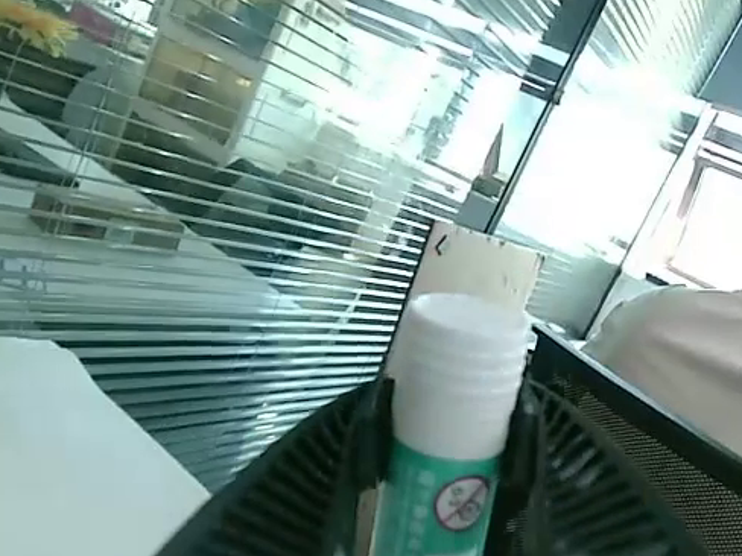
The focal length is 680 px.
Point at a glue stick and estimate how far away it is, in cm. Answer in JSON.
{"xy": [456, 371], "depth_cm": 12.0}
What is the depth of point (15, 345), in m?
0.624
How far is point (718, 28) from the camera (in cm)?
158.2
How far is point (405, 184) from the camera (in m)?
1.015
